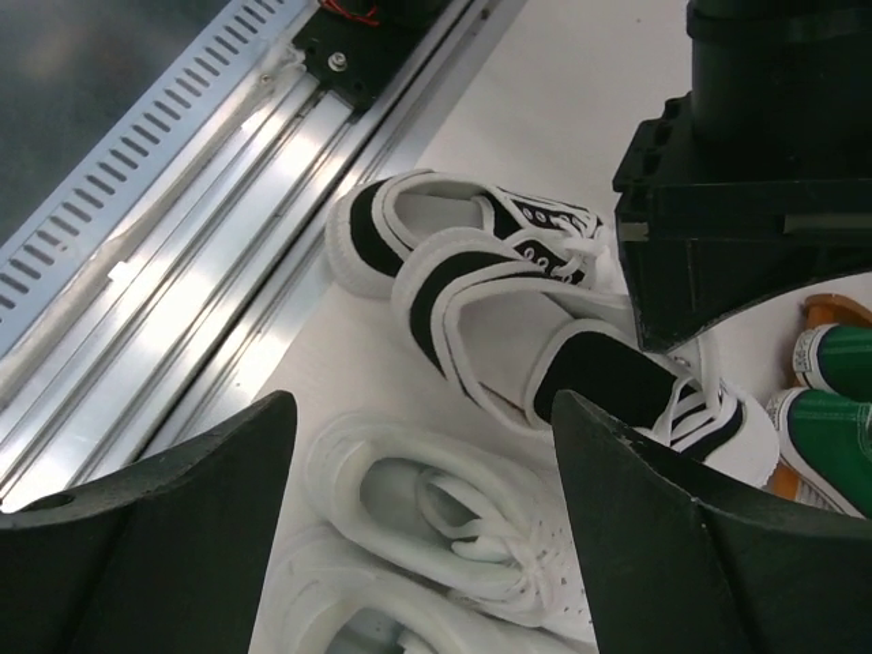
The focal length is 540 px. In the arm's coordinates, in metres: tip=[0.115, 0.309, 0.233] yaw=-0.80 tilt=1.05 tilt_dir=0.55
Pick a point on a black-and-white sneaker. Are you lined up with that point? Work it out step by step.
Black-and-white sneaker: pixel (450, 299)
Going straight down, the gripper lands at: (308, 404)
Error right in the image ≈ 0.040 m
Error up in the image ≈ 0.047 m
Image right, in the arm's axes = (cos(yaw), sin(yaw)) = (cos(-0.80), sin(-0.80)) = (0.697, -0.717)
Image up, in the arm's axes = (-sin(yaw), cos(yaw)) = (0.717, 0.697)
Move = error right × image right + error up × image up = 0.040 × (0.697, -0.717) + 0.047 × (0.717, 0.697) = (0.062, 0.004) m
Goal = tip + move = (0.115, 0.309) + (0.062, 0.004) = (0.177, 0.313) m
Length of the move = √(0.062² + 0.004²) = 0.062 m
Lined up (within 0.02 m)? 0.062 ≥ 0.02, so no
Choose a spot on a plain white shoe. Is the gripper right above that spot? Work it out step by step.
Plain white shoe: pixel (331, 600)
Going straight down, the gripper lands at: (308, 404)
Error right in the image ≈ -0.002 m
Error up in the image ≈ -0.090 m
Image right, in the arm's axes = (cos(yaw), sin(yaw)) = (cos(-0.80), sin(-0.80)) = (0.697, -0.717)
Image up, in the arm's axes = (-sin(yaw), cos(yaw)) = (0.717, 0.697)
Move = error right × image right + error up × image up = -0.002 × (0.697, -0.717) + (-0.090) × (0.717, 0.697) = (-0.066, -0.061) m
Goal = tip + move = (0.115, 0.309) + (-0.066, -0.061) = (0.049, 0.248) m
Length of the move = √((-0.066)² + (-0.061)²) = 0.090 m
Lined up (within 0.02 m)? 0.090 ≥ 0.02, so no
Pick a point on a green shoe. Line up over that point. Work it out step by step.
Green shoe: pixel (822, 425)
Going straight down, the gripper lands at: (308, 404)
Error right in the image ≈ 0.381 m
Error up in the image ≈ -0.016 m
Image right, in the arm's axes = (cos(yaw), sin(yaw)) = (cos(-0.80), sin(-0.80)) = (0.697, -0.717)
Image up, in the arm's axes = (-sin(yaw), cos(yaw)) = (0.717, 0.697)
Move = error right × image right + error up × image up = 0.381 × (0.697, -0.717) + (-0.016) × (0.717, 0.697) = (0.254, -0.284) m
Goal = tip + move = (0.115, 0.309) + (0.254, -0.284) = (0.369, 0.025) m
Length of the move = √(0.254² + (-0.284)²) = 0.381 m
Lined up before moving (within 0.02 m)? 0.381 ≥ 0.02, so no
